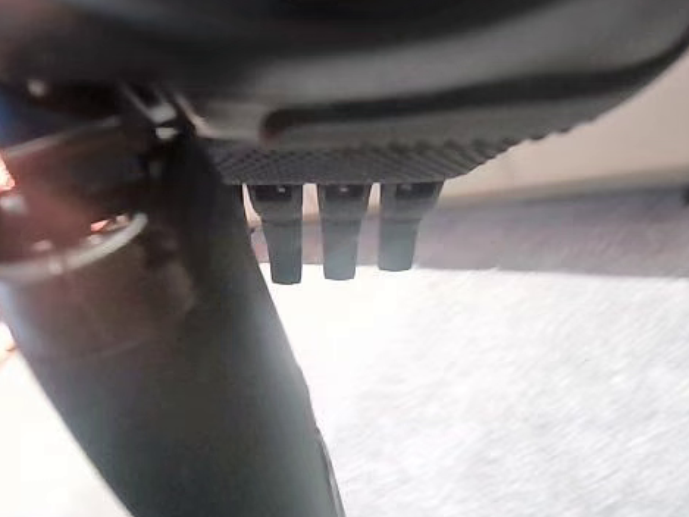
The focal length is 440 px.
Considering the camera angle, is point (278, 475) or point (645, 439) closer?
point (278, 475)

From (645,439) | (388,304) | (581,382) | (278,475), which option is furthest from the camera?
(388,304)

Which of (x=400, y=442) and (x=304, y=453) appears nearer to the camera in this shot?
(x=304, y=453)

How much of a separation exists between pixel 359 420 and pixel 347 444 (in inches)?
1.65

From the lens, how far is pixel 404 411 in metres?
0.638

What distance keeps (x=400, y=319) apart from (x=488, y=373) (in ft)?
0.748

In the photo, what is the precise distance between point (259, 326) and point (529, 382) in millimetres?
586

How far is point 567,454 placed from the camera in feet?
1.582

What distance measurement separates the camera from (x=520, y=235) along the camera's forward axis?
0.831m

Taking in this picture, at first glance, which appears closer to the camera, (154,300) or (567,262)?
(154,300)

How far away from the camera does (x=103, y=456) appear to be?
65 millimetres

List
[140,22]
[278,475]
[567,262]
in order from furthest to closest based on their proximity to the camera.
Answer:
[567,262] > [278,475] > [140,22]

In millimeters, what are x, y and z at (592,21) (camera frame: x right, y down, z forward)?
(25, -24, 51)

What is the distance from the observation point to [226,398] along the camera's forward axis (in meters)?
0.066

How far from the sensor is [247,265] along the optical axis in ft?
0.218

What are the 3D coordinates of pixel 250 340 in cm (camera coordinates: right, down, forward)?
(-1.4, 1.3, 6.6)

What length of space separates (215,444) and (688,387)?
0.565 metres

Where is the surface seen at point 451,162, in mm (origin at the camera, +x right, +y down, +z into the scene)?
(17, -15, 77)

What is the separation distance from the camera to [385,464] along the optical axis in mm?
581

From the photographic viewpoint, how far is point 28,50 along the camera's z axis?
4.7 cm

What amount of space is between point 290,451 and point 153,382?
33 millimetres

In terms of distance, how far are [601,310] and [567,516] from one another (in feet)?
0.922

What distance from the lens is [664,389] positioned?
1.603ft
